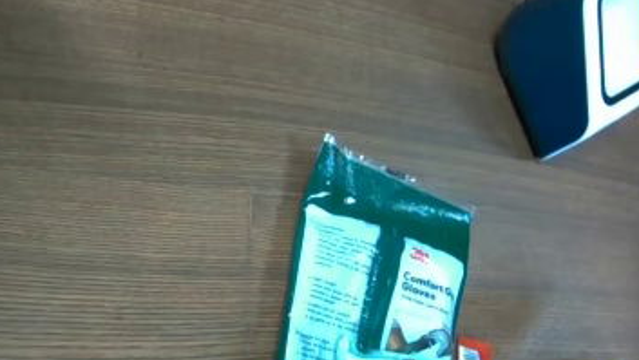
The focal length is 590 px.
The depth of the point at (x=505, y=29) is 19.0 in.
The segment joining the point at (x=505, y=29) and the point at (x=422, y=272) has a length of 8.2 in.
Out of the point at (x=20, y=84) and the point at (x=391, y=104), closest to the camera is the point at (x=20, y=84).
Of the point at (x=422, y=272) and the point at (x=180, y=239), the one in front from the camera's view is the point at (x=180, y=239).
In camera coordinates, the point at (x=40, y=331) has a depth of 10.6 in.
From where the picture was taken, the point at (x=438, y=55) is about 18.2 in away.
